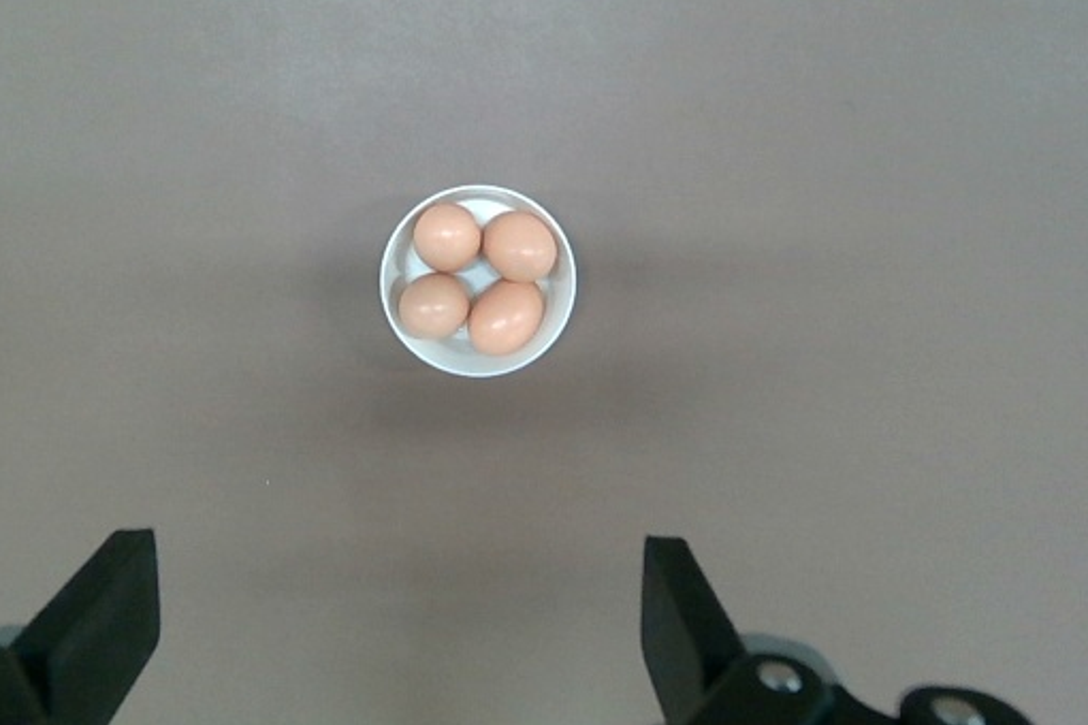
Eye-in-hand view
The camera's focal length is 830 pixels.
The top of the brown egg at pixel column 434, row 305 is 2.1 in above the table.
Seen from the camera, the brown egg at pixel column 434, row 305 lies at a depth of 19.8 in.
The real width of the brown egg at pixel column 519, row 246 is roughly 1.7 in.
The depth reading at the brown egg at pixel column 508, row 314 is 19.9 in.
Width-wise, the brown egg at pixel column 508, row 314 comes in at 1.7 in.
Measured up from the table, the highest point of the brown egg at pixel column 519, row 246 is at 2.1 in.
